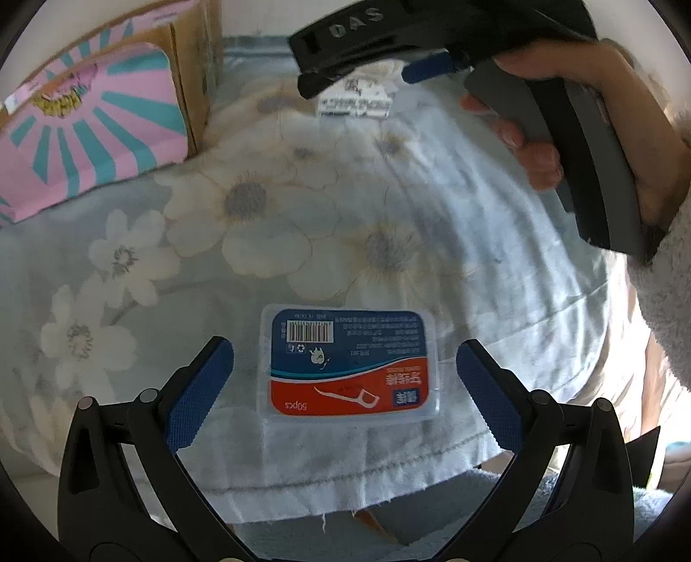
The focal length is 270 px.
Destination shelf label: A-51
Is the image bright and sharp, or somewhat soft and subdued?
Somewhat soft and subdued.

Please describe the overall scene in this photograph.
A surface covered with a pale floral cloth holds a small plastic case, a pink and teal cardboard box and a small whitish item. Black gripper jaws with blue pads extend from the bottom of the view on either side of the case. At the upper right, a hand holds another black and grey gripping device.

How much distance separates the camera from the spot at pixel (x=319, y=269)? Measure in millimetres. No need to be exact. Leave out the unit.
146

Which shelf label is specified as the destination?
A-51

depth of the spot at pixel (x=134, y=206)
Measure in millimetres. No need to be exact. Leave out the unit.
146

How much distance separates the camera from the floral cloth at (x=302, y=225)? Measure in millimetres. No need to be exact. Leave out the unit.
154

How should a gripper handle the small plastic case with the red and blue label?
Grip its short sides gently.

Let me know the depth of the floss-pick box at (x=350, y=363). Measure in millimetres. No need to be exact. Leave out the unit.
121

